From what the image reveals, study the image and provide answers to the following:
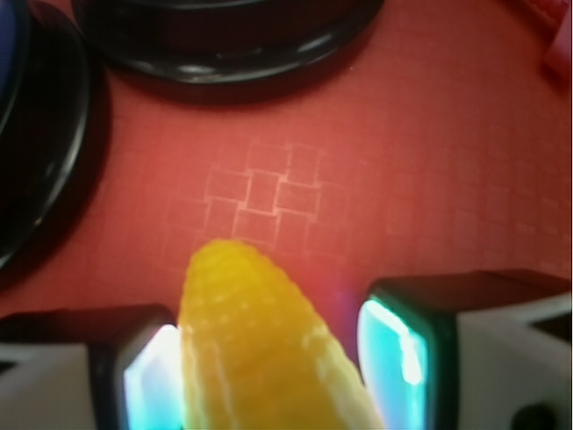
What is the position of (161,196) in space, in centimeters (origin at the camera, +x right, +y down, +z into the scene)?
(-2.7, -0.6, 7.2)

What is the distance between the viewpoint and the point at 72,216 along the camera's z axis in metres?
0.072

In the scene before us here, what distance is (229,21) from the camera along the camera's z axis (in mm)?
60

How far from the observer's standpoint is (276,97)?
0.251ft

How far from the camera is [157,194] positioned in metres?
0.073

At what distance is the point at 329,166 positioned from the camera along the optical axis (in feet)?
0.242

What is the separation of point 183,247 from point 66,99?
0.043m

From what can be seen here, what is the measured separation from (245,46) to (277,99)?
0.015 meters

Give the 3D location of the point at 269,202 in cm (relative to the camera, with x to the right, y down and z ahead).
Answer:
(-0.1, -0.4, 7.2)

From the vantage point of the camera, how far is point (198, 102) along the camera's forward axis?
3.00 inches

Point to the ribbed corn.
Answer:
(260, 332)

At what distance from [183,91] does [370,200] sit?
0.056 meters

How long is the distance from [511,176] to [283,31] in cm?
6.9

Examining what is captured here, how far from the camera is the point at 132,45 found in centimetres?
6.9

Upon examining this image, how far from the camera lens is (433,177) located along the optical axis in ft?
0.241
